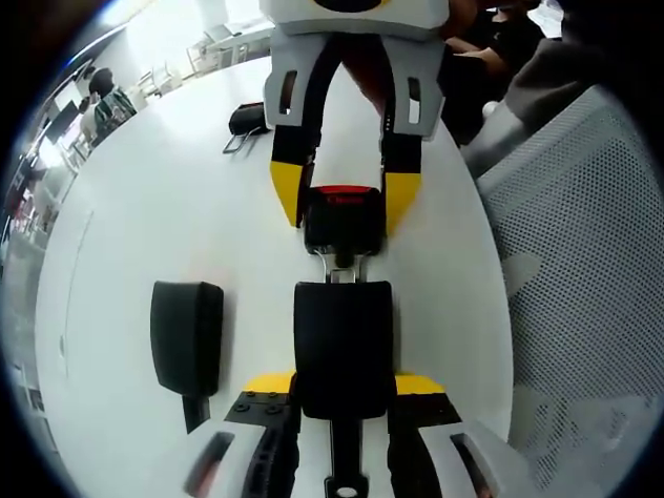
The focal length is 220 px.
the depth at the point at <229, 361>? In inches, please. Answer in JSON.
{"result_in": 4.8}

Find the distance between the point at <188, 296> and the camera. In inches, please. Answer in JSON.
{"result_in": 4.4}

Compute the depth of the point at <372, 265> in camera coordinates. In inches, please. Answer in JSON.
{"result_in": 5.7}

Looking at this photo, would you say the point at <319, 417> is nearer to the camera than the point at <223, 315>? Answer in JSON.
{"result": true}

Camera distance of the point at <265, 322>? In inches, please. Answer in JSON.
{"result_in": 5.2}

